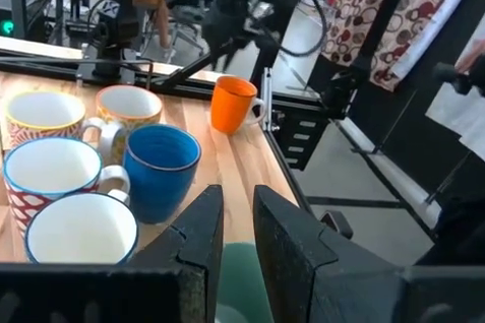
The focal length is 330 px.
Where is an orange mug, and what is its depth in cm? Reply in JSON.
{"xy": [235, 100], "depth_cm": 65.4}
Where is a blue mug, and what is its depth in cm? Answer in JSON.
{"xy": [163, 149], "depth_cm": 41.7}
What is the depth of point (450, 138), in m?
2.185
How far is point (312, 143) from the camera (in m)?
0.953
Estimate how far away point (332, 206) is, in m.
2.050
